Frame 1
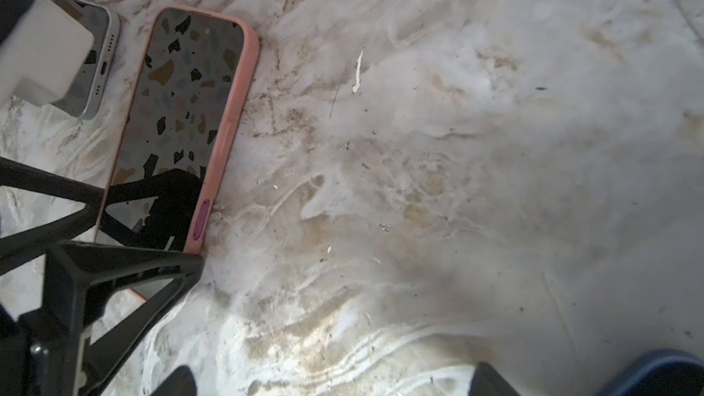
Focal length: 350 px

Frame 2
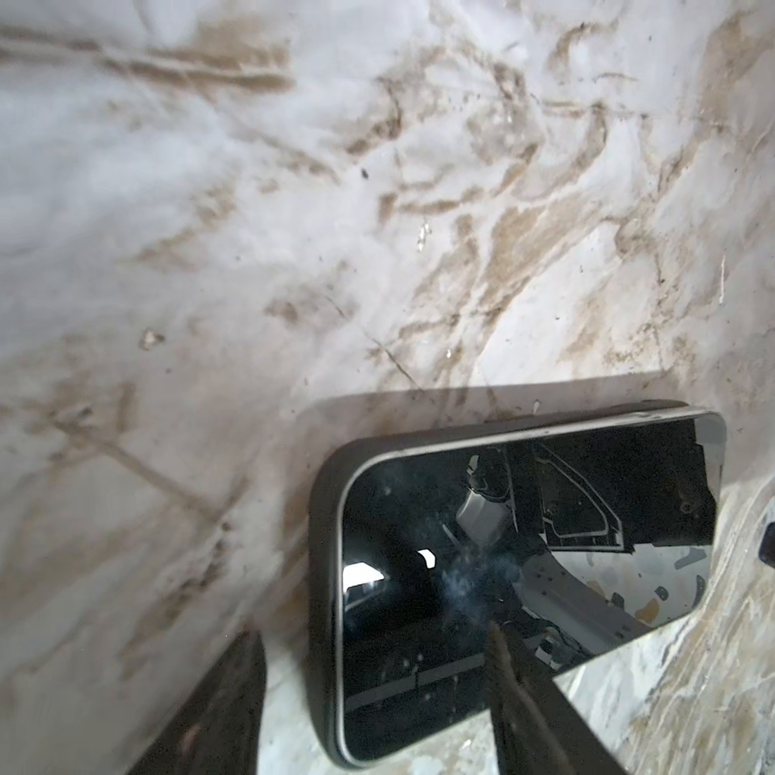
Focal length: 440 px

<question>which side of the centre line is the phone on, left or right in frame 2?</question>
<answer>right</answer>
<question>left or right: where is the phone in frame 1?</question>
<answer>left</answer>
